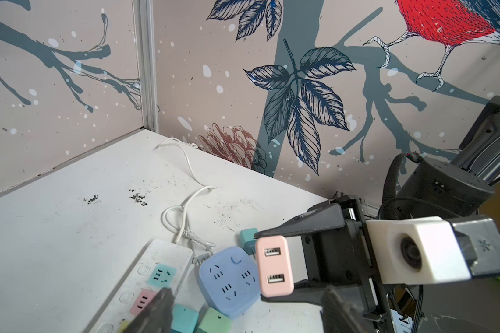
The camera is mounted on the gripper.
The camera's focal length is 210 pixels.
**Question:** If we want the pink plug seen at column 277, row 284 and the white power strip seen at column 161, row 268 less likely to touch, which way should the white power strip be nudged sideways in the picture, left or right?
**Answer:** Left

**Question:** With a horizontal ruler's zero at the left edge of the photo, which has the larger reading, the pink plug seen at column 277, row 284 or the white power strip?
**Answer:** The pink plug

**Question:** If a flash went off at the camera, which object would its light reach first, the pink plug seen at column 277, row 284 or the white power strip?
**Answer:** The pink plug

**Question:** If the white power strip were picked up and set down right beside the pink plug seen at column 277, row 284, would it have moved mostly toward the camera or away from the camera?
**Answer:** Toward the camera

